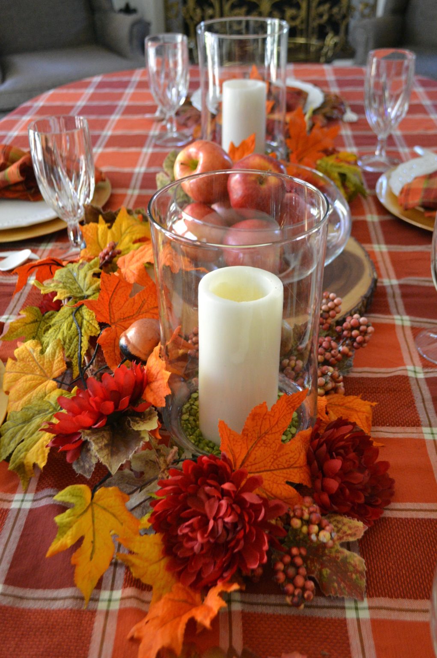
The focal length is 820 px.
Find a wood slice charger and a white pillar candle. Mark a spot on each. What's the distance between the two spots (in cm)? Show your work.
Wood slice charger: at (352, 278), depth ≈ 99.7 cm
White pillar candle: at (238, 345), depth ≈ 73.2 cm
Offset across the image ≈ 16.3 cm
Depth offset = 99.7 − 73.2 = 26.5 cm
Distance = √(offset across the image² + depth offset²) = √(16.3² + 26.5²) = 31.1 cm
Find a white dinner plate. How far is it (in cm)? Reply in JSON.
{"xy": [289, 82], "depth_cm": 162.3}
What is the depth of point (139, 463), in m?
0.744
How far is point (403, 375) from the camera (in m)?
0.889
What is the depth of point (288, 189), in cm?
78.3
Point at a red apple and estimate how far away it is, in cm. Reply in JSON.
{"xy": [203, 165], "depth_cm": 100.2}
